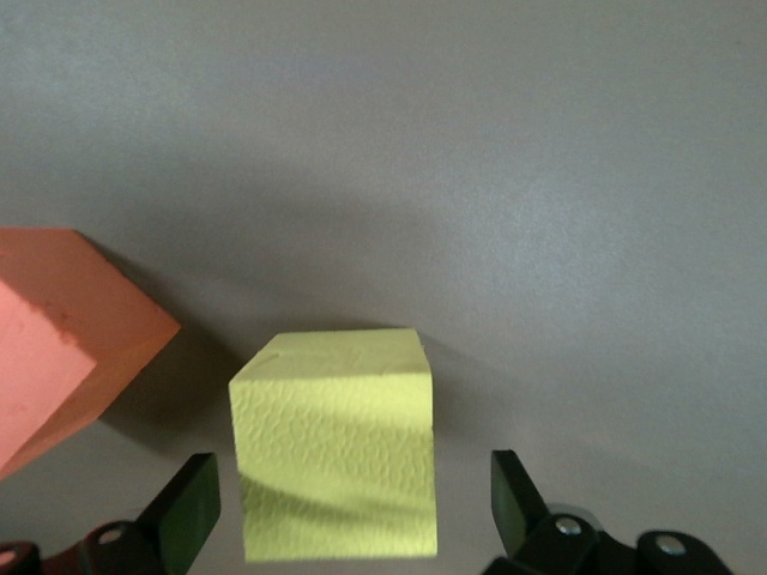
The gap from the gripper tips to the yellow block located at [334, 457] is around 0.035m.
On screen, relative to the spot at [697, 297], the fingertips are lower.
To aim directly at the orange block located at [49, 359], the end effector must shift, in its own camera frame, up.
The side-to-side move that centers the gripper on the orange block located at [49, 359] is 0.092m to the left.
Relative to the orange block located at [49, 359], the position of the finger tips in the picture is lower.
